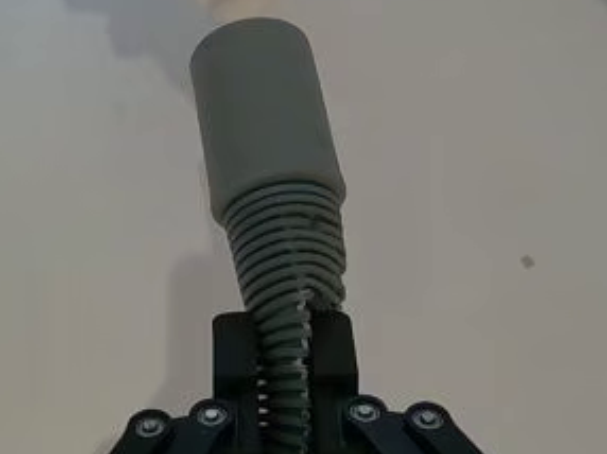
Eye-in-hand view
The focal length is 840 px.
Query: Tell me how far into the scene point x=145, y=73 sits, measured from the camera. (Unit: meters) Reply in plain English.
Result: From the viewpoint of this photo, point x=145, y=73 is 0.368 meters away.
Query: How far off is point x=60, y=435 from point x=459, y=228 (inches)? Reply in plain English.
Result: The actual distance between point x=459, y=228 and point x=60, y=435 is close to 7.4 inches.
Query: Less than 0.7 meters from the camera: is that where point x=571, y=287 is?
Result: yes
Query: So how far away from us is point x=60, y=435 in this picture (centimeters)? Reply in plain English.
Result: Point x=60, y=435 lies at roughly 27.1 centimeters from the camera.
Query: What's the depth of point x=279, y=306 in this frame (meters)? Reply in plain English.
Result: The depth of point x=279, y=306 is 0.169 meters.
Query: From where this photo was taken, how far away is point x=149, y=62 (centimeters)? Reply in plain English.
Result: The camera sees point x=149, y=62 at a depth of 37.2 centimeters.
